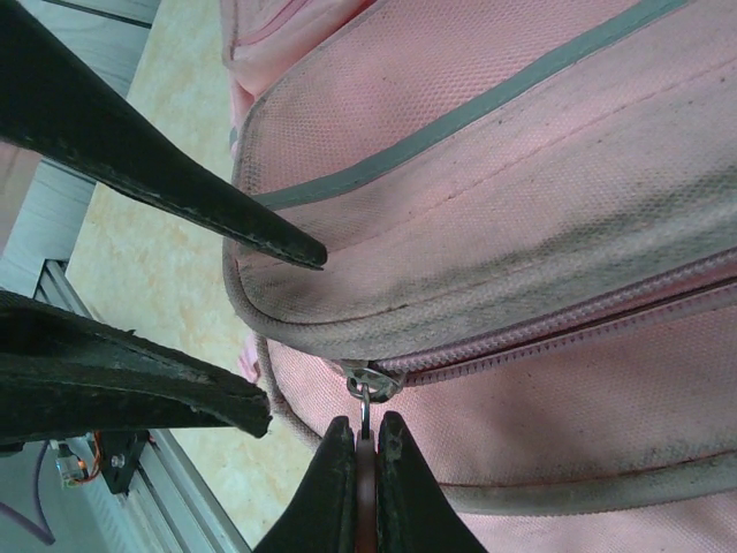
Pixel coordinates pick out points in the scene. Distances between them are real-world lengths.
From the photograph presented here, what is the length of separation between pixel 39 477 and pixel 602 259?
0.681 m

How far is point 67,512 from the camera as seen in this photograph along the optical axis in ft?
1.563

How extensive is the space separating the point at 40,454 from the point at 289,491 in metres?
0.443

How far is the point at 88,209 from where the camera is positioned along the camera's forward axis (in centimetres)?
59.4

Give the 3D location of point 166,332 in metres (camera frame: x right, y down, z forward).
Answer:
(-0.190, 0.053, 0.417)

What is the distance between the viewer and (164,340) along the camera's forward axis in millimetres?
418

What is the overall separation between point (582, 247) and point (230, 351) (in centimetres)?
30.5

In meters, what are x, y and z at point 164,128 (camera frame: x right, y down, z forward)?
(-0.226, -0.162, 0.490)

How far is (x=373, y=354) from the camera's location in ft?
0.347

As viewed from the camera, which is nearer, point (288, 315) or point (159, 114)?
point (288, 315)

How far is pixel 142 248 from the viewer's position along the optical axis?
47.5 centimetres

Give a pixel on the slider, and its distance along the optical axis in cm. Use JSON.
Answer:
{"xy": [369, 380], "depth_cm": 10.8}

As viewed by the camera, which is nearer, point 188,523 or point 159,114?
point 188,523

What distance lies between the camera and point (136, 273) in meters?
0.473

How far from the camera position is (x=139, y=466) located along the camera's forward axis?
0.409 m

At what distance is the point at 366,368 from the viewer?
0.355ft

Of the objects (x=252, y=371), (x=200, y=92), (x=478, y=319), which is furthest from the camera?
(x=200, y=92)

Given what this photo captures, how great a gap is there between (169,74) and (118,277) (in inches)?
9.30

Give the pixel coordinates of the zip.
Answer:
[553, 323]
